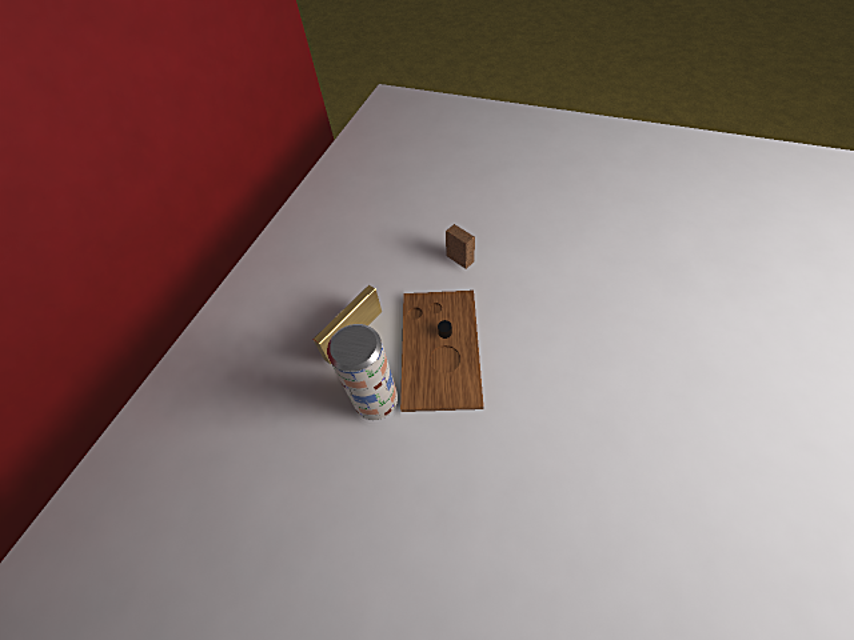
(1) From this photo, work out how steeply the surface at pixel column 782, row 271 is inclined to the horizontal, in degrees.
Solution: about 0°
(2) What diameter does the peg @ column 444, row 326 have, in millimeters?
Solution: about 18 millimetres
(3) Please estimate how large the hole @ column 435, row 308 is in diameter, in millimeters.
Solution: about 18 millimetres
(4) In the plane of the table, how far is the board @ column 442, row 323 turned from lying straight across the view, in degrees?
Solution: about 90°
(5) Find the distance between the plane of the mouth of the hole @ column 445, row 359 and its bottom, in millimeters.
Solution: about 4 millimetres
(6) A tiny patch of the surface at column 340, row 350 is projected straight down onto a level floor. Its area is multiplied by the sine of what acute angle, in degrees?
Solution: about 90°
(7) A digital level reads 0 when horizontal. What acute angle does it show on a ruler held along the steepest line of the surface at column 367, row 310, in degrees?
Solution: about 90°
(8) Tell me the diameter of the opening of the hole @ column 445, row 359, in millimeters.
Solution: about 39 millimetres
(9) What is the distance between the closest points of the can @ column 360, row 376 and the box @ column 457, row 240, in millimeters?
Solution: about 205 millimetres
